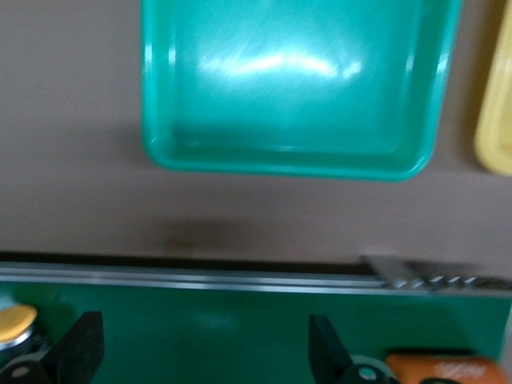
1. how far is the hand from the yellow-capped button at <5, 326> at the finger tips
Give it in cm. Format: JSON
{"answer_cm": 21.3}
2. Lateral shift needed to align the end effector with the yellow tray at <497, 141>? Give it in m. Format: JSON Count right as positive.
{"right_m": 0.238}
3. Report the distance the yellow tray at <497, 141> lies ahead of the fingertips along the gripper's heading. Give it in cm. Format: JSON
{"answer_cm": 14.2}
